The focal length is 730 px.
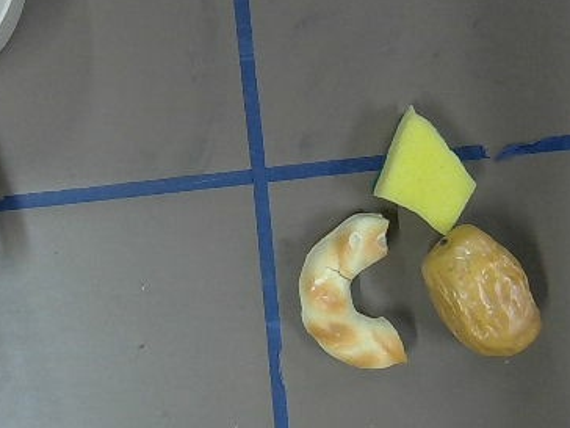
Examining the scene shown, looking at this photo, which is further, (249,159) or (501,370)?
(501,370)

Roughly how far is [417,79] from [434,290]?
14.0cm

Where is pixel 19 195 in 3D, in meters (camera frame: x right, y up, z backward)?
(-0.178, 0.013, -0.477)

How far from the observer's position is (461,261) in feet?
1.531

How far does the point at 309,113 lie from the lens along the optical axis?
1.621ft

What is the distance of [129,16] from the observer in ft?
1.561

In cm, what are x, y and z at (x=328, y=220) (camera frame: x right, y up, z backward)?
(2.9, -0.5, -50.2)

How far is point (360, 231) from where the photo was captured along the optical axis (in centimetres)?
47.8

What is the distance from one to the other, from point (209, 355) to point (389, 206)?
0.527ft

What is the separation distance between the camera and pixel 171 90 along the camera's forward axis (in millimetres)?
482

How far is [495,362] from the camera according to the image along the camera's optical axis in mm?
523

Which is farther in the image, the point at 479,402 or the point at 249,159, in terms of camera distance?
the point at 479,402

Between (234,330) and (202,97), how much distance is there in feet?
0.522

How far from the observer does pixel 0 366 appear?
485 millimetres

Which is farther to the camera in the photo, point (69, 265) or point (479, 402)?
point (479, 402)

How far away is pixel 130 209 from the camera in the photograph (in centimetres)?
48.6

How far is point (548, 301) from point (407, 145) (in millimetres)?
157

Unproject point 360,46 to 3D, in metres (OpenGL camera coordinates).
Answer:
(0.049, 0.109, -0.494)

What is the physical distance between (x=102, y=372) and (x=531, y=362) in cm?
30.2

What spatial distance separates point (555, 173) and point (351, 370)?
192 millimetres

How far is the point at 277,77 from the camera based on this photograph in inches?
19.27
